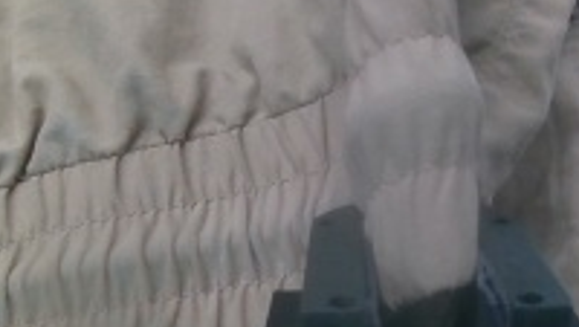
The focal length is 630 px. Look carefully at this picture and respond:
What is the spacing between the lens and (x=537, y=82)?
4.90 inches

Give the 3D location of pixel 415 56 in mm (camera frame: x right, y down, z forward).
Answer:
(18, -15, 90)

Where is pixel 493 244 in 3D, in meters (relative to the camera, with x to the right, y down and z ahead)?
(0.030, 0.012, 0.088)

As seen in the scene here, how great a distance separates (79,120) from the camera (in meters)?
0.171

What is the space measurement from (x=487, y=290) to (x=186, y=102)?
0.107 m

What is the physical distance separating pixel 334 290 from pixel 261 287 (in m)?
0.060

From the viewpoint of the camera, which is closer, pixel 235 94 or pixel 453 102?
pixel 453 102

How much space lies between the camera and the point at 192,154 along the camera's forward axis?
16.0 cm

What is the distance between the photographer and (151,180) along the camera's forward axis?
0.520ft

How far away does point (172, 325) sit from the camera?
0.139 metres

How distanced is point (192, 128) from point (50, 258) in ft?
0.152

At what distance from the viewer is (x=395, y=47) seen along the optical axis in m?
0.093

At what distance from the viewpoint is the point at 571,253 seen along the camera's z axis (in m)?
0.129

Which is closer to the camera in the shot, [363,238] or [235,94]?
[363,238]

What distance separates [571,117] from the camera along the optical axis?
0.160 meters

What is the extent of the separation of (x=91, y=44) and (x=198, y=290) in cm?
8.2

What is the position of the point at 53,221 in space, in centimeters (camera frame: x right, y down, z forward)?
(-5.7, 1.5, 16.0)

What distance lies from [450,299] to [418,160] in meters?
0.020

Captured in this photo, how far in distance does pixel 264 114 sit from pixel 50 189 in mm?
58

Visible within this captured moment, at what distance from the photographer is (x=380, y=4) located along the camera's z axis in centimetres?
9.6
